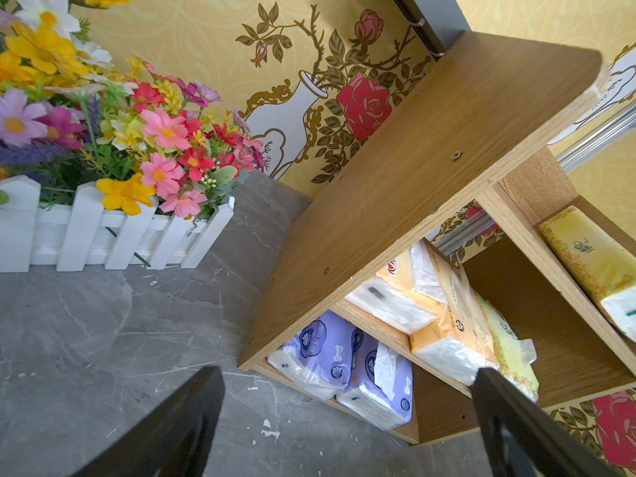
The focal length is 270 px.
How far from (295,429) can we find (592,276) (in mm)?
369

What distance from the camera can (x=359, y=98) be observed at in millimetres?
524

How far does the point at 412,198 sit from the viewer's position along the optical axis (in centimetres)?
20.5

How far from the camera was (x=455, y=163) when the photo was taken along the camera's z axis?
0.590 feet

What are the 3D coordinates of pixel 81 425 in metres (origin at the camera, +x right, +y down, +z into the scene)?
(-0.188, 0.141, 0.238)

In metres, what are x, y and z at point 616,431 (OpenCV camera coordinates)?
(0.608, 0.369, 0.494)

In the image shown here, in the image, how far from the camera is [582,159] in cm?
65.8

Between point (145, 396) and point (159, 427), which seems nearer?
point (159, 427)

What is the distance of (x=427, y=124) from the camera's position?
0.253 meters

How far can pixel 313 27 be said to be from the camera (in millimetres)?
431

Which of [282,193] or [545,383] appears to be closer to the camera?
[545,383]

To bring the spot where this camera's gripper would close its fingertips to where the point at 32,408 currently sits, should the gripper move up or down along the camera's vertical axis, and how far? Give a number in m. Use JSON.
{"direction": "down", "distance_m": 0.073}

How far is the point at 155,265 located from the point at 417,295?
0.297 metres

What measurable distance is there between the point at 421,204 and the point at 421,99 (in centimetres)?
18.5

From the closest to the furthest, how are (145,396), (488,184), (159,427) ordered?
(159,427) < (488,184) < (145,396)

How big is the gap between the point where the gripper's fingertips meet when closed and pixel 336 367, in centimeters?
26.7

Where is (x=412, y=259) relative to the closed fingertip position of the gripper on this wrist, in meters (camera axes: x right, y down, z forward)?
(0.088, -0.028, 0.169)

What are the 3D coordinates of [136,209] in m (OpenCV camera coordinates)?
(-0.135, -0.021, 0.214)

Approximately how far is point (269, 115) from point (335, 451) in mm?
528

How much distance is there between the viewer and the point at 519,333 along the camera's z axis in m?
0.369

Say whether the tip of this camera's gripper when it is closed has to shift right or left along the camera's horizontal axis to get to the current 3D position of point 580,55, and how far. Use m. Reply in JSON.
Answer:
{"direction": "right", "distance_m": 0.138}

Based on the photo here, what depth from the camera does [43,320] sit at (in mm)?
259

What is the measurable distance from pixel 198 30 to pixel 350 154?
344mm

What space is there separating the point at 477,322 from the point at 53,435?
38.4cm

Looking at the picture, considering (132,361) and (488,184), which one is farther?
(132,361)

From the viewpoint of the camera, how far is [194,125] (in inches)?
9.20

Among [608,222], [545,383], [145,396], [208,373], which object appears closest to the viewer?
[208,373]
